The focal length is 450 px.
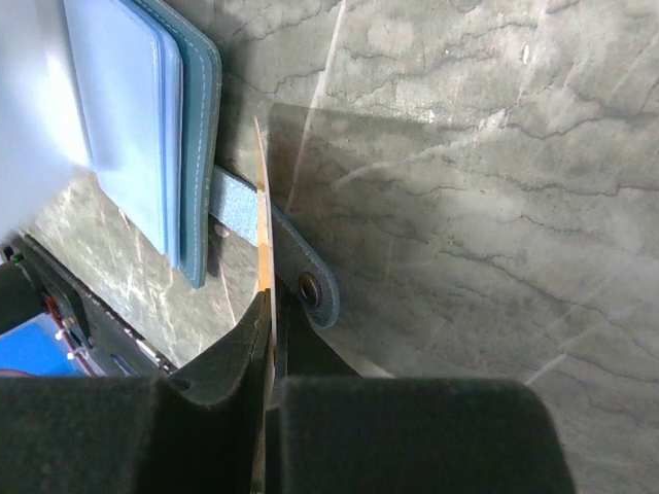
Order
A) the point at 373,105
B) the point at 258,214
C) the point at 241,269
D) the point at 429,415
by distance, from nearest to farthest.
1. the point at 429,415
2. the point at 373,105
3. the point at 258,214
4. the point at 241,269

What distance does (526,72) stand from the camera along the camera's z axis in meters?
0.07

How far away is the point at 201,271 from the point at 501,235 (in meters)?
0.12

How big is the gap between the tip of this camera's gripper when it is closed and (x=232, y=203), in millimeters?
36

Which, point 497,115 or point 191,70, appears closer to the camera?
point 497,115

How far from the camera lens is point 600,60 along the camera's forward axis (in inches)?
2.66

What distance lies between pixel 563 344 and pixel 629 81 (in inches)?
2.01

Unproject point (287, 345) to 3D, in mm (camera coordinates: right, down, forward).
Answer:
(-9, 21, 95)

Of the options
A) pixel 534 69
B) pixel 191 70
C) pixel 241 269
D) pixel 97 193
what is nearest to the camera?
pixel 534 69

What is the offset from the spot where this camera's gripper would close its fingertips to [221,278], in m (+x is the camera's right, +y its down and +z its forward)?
(-0.028, -0.005, 0.031)

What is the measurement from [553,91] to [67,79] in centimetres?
17.4

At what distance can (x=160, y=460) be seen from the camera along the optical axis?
3.4 cm

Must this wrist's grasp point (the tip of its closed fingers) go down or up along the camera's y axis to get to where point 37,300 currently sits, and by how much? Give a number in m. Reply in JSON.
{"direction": "down", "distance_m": 0.035}

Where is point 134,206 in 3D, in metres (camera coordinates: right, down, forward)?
(-0.081, -0.017, 0.180)

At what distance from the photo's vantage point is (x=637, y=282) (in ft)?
0.26

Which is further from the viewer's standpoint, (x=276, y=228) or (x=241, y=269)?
(x=241, y=269)

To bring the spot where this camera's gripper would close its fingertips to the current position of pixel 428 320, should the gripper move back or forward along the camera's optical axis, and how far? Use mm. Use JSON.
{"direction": "back", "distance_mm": 34}

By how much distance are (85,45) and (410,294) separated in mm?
136

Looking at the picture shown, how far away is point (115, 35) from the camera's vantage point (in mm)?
131

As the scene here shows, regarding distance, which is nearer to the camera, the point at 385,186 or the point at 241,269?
the point at 385,186

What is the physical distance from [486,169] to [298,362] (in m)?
0.05

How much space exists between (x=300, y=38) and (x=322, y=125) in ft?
0.07

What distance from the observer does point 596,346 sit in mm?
89

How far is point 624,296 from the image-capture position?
0.08 metres

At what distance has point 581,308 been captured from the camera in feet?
0.29

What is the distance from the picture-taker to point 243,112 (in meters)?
0.12

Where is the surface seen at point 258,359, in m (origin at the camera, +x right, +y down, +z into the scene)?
(-0.014, 0.022, 0.087)
